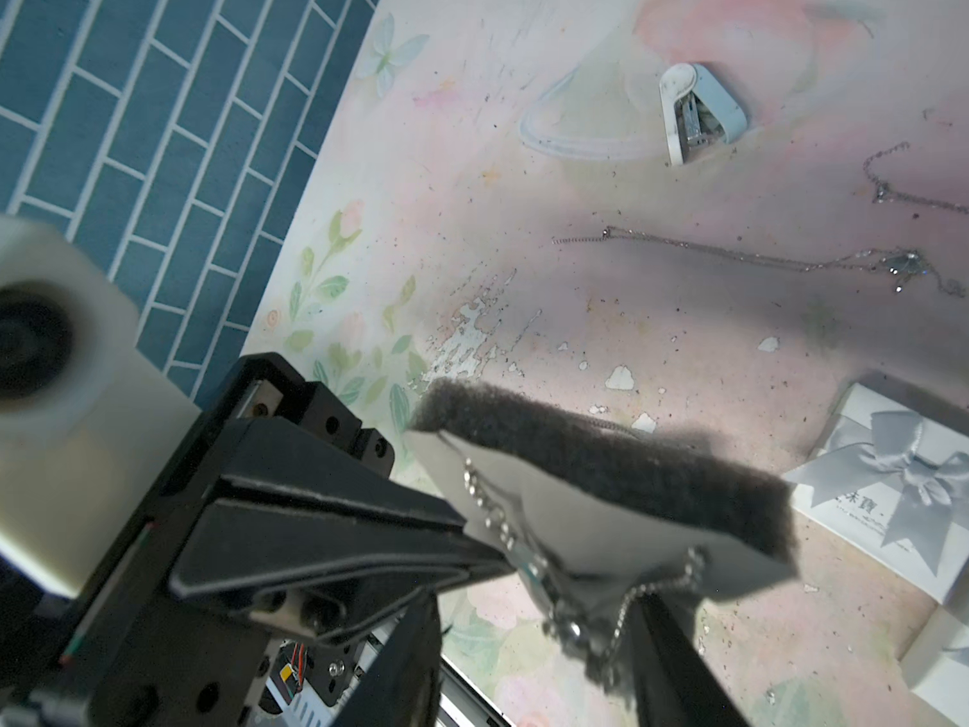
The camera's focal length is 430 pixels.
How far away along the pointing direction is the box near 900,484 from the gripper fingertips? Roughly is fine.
~0.11 meters

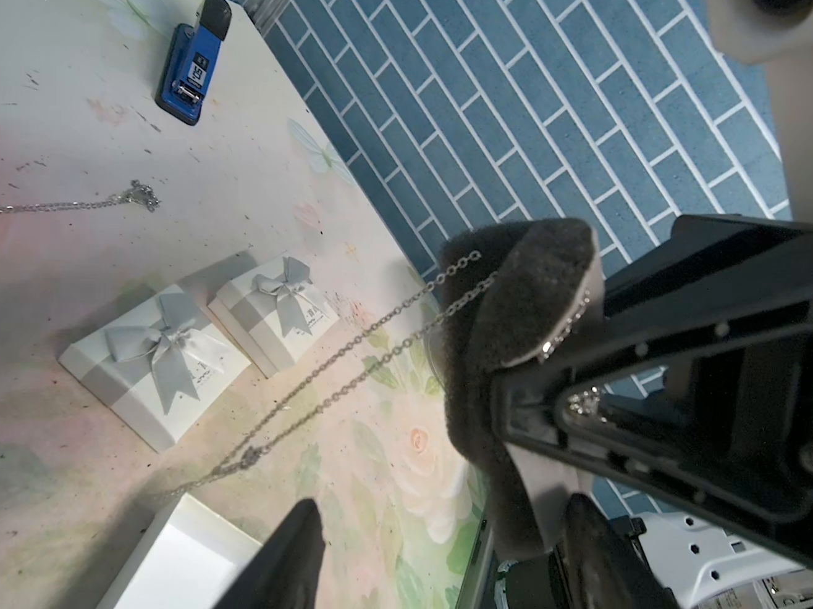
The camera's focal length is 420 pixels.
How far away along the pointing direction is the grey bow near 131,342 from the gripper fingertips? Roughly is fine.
~0.13 meters

